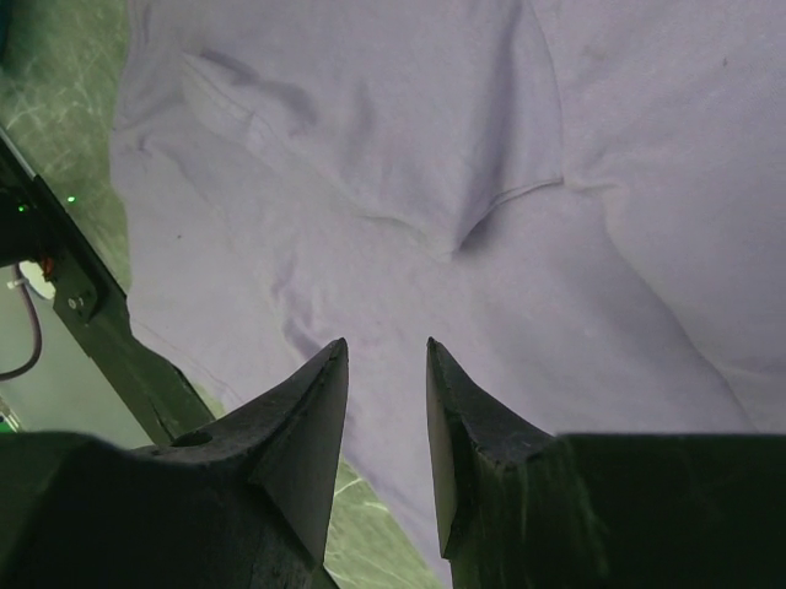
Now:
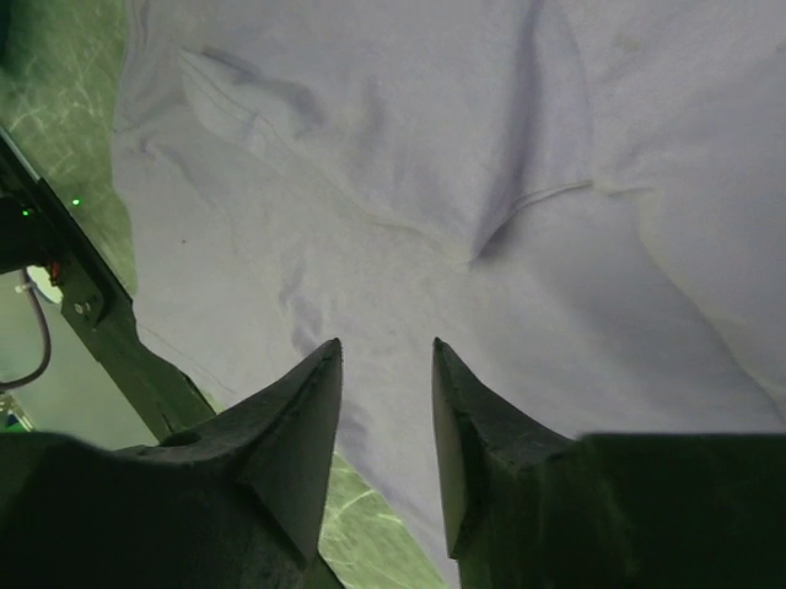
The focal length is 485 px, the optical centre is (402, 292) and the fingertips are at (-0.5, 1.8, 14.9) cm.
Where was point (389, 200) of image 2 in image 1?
[378, 194]
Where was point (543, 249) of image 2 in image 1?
[520, 242]
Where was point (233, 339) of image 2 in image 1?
[226, 332]
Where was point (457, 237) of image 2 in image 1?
[440, 229]
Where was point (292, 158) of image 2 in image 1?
[287, 155]
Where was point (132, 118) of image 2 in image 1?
[131, 117]
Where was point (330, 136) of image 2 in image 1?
[323, 135]
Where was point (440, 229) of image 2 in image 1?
[425, 221]
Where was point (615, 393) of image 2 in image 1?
[589, 377]
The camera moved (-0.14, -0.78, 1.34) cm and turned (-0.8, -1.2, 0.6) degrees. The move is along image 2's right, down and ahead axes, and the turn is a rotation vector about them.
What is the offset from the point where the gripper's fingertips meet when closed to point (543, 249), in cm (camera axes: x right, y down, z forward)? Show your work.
Match in image 1: (520, 242)
Lens distortion: small
With the camera's turn undone = (520, 242) rotated by (0.8, 1.2, -0.6) degrees = (530, 234)
Parallax in y = 234 - 249 = -15 px
Pixels from centre = 234 - 292 = -58 px
Depth = (focal length × move down - pixels from centre × move ahead) / parallax = (485 × (-0.78) - (-58) × 1.34) / (-15) = (-378.3 - (-77.72)) / (-15) = -300.58 / (-15) = 20.0 cm
Right of the camera = (x - centre x) × depth / focal length = (543 - 402) × 20.0 / 485 = 5.8 cm
Down from the camera = (y - centre y) × depth / focal length = (249 - 292) × 20.0 / 485 = -1.8 cm
Offset = (right, down, depth) - fingertips = (5.8, -1.8, 20.0) - (-0.5, 1.8, 14.9) = (6.3, -3.6, 5.1) cm
Between the fingers? no
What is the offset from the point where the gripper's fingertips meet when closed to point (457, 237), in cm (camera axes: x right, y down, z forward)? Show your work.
Match in image 1: (440, 229)
Lens distortion: small
With the camera's turn undone = (440, 229) rotated by (0.8, 1.2, -0.6) degrees = (450, 222)
Parallax in y = 222 - 237 = -15 px
Pixels from centre = 222 - 292 = -70 px
Depth = (focal length × move down - pixels from centre × move ahead) / parallax = (485 × (-0.78) - (-70) × 1.34) / (-15) = (-378.3 - (-93.8)) / (-15) = -284.5 / (-15) = 19.0 cm
Right of the camera = (x - centre x) × depth / focal length = (457 - 402) × 19.0 / 485 = 2.2 cm
Down from the camera = (y - centre y) × depth / focal length = (237 - 292) × 19.0 / 485 = -2.2 cm
Offset = (right, down, depth) - fingertips = (2.2, -2.2, 19.0) - (-0.5, 1.8, 14.9) = (2.7, -4.0, 4.1) cm
Between the fingers? no
